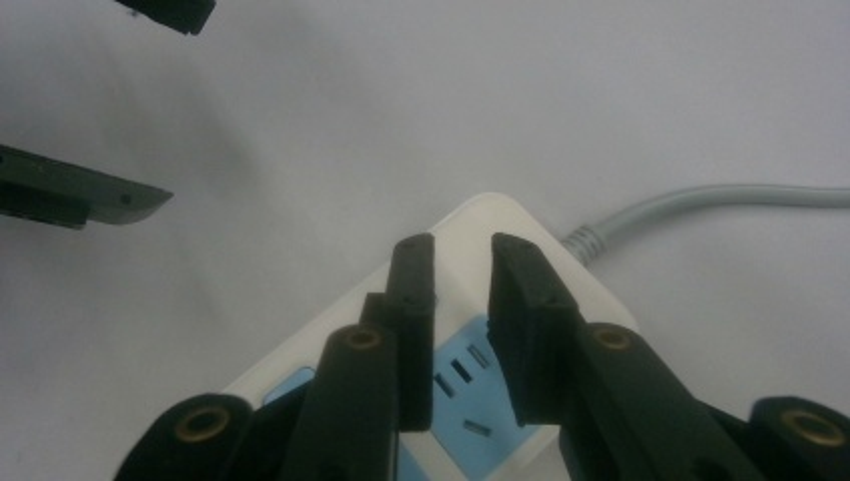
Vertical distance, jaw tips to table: 2.2 inches
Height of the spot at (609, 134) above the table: 0.0 inches
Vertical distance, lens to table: 6.4 inches
